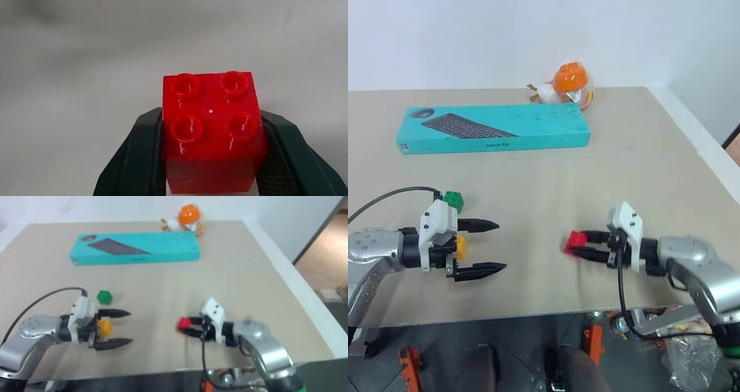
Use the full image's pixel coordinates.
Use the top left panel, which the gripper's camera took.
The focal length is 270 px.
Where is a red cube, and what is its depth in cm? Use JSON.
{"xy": [210, 130], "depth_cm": 7.7}
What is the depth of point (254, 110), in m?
0.080
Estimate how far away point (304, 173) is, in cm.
6.2
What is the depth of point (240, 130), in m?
0.075
